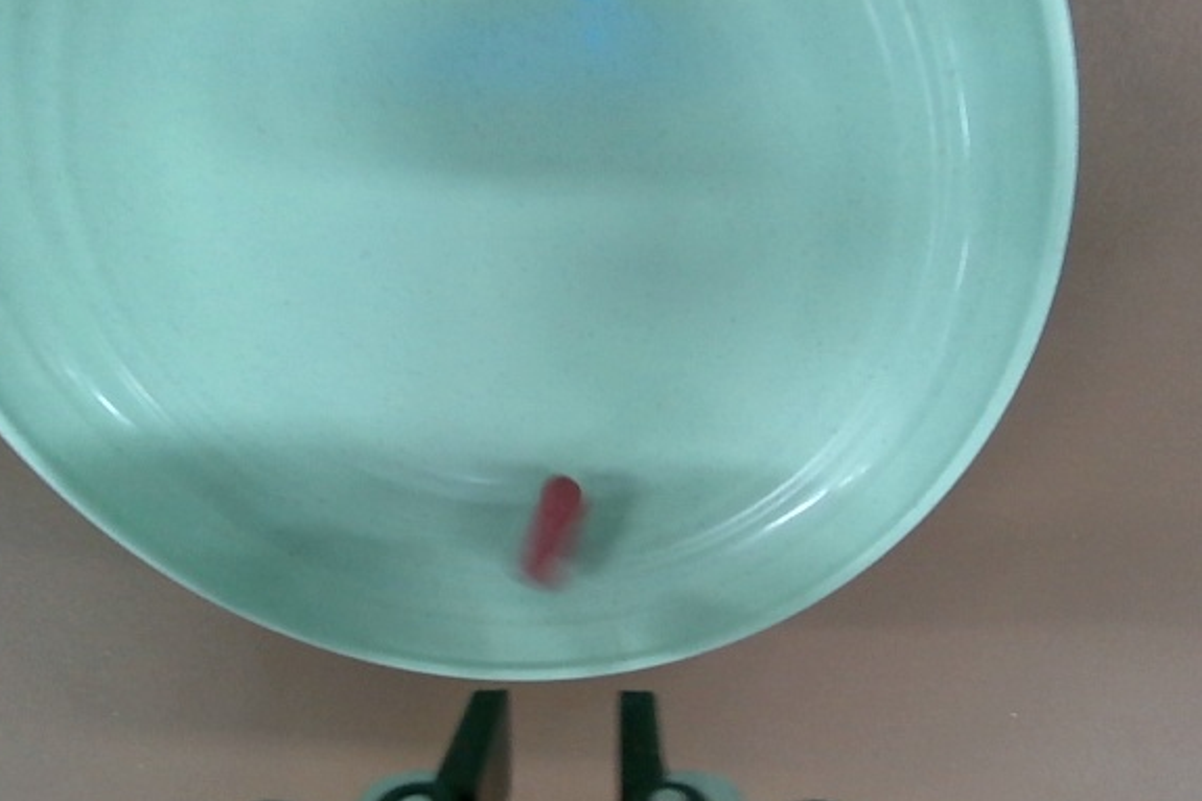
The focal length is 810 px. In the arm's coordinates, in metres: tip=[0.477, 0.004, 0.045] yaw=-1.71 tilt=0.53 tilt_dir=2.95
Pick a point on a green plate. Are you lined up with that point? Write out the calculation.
Green plate: pixel (345, 233)
Going straight down, the gripper lands at: (569, 620)
Offset right in the picture: about -0.040 m
Offset up in the picture: about 0.087 m
Picture right, in the arm's axes = (cos(yaw), sin(yaw)) = (cos(-1.71), sin(-1.71)) = (-0.139, -0.990)
Picture up, in the arm's axes = (-sin(yaw), cos(yaw)) = (0.990, -0.139)
Move = offset right * picture right + offset up * picture up = -0.040 * (-0.139, -0.990) + 0.087 * (0.990, -0.139) = (0.092, 0.028) m
Goal = tip + move = (0.477, 0.004) + (0.092, 0.028) = (0.569, 0.032) m
Distance to move = sqrt(0.092^2 + 0.028^2) = 0.096 m
Lined up (within 0.02 m)? 0.096 >= 0.02, so no
